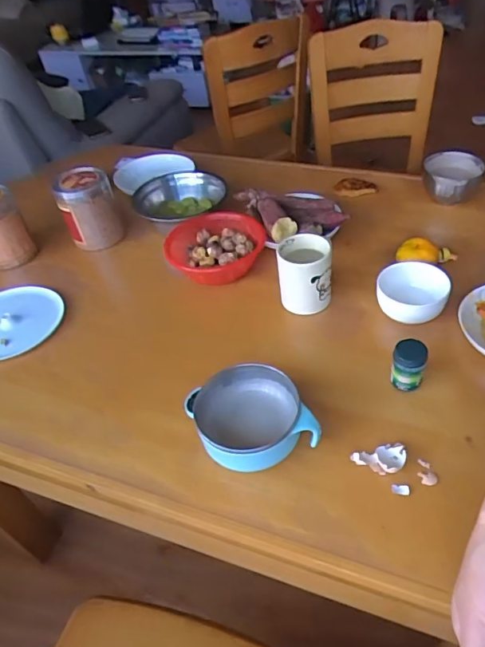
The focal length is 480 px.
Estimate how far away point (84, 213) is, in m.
0.871
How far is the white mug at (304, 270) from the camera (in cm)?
77.0
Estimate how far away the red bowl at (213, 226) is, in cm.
86.2
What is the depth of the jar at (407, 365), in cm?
64.1
